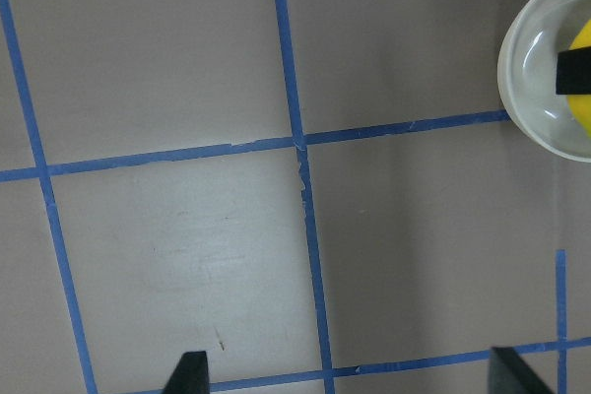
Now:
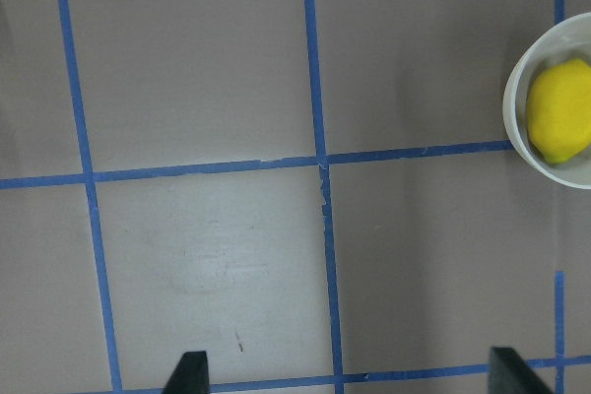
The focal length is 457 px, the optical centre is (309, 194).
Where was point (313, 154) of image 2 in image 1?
[289, 134]
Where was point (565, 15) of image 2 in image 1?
out of view
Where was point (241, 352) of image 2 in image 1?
[223, 350]
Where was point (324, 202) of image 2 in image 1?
[303, 186]
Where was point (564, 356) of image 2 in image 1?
[567, 338]
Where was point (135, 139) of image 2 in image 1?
[90, 126]
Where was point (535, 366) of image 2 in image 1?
[536, 352]
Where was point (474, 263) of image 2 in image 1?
[469, 245]
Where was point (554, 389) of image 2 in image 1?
[555, 378]
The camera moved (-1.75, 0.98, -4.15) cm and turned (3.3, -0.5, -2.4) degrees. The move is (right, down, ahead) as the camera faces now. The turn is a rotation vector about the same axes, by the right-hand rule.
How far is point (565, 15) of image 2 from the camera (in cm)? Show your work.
Match in image 1: out of view, so can't triangulate
Depth ≈ 45.0 cm
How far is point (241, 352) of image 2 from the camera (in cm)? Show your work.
Match in image 1: (223, 350)
Lens distortion: small
With the camera's turn undone = (223, 350) rotated by (-3.3, 0.5, 2.4) degrees = (218, 376)
Shift in y = 376 - 352 = 24 px
Pixels from centre = 376 - 194 = 182 px
Depth = (focal length × move down - pixels from centre × move ahead) / shift = (457 × 0.98 - 182 × (-4.15)) / 24 = (447.86 - (-755.3)) / 24 = 1203.16 / 24 = 50.1 cm
